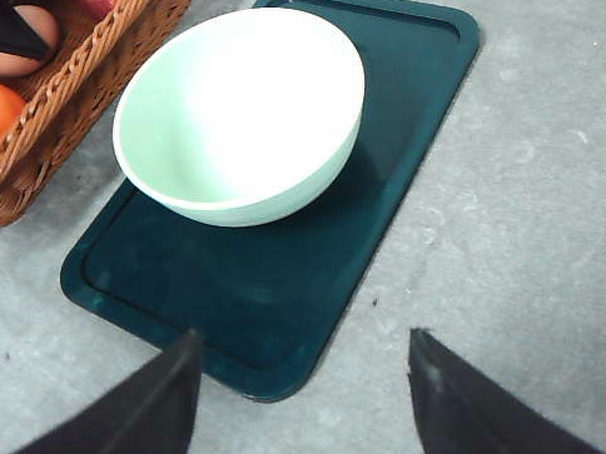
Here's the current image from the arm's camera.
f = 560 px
Query: The basket at (130, 28) is how far from the camera (cm)? Leave out the unit.
Result: 37.0
Query: How far does the camera sit from point (94, 86) (cm)? Leave out the unit.
Result: 36.6
Query: Check whether the distance from the camera to point (395, 148) exceeds 63 cm.
Result: Nope.
Query: In three-dimensional space, how far apart are the basket at (130, 28) and point (395, 148) (cm)? Leave out the unit.
Result: 19.2
Query: What's the z-distance of point (342, 309) from the camera (cm)? Leave out the unit.
Result: 28.5
